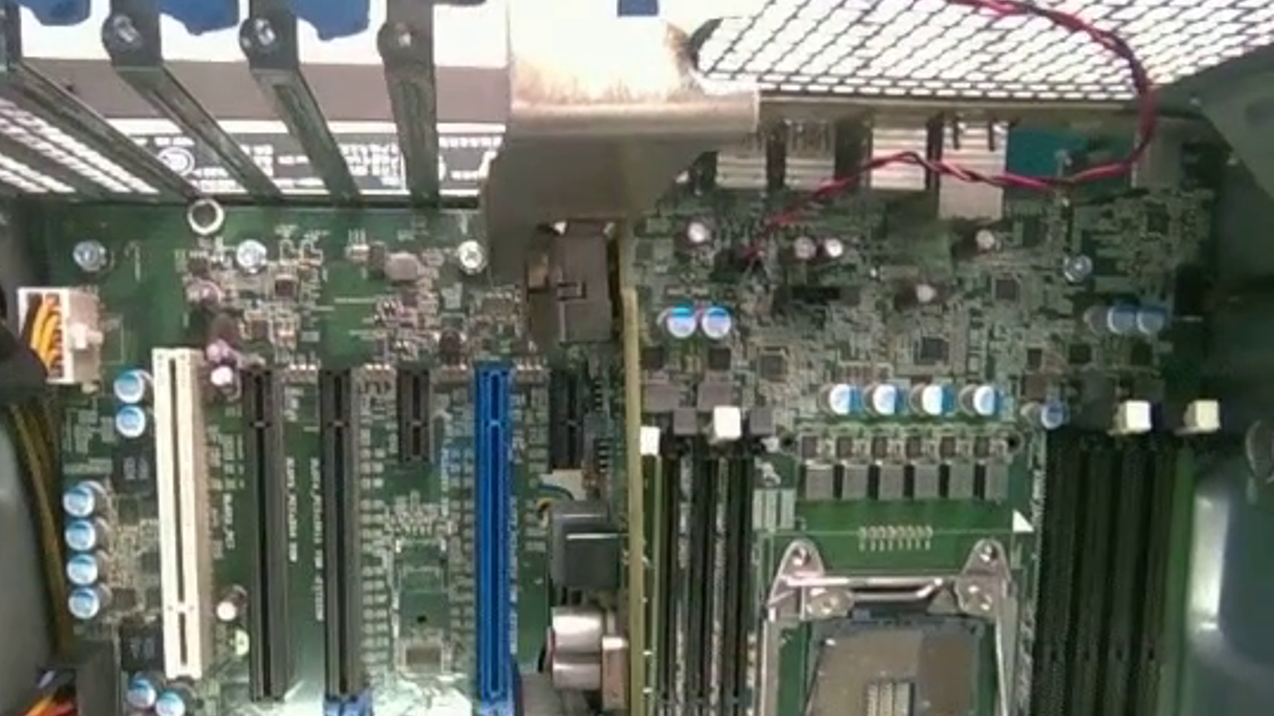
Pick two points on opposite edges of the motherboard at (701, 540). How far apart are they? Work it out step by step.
Actual span ≈ 27.2 cm
Endpoints: (70, 553), (1042, 534)
Span in the image = sqrt((1042 - 70)^2 + (553 - 534)^2) = 972 px
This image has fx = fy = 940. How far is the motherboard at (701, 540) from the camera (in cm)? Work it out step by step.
Distance from the camera = focal length * actual span / span in the image = 940 * 27.2 / 972 = 26.3 cm
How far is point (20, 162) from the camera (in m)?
0.197
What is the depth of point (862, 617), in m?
0.266
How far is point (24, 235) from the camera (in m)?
0.240
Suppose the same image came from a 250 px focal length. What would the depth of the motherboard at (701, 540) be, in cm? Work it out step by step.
Distance from the camera = focal length * actual span / span in the image = 250 * 27.2 / 972 = 7.0 cm
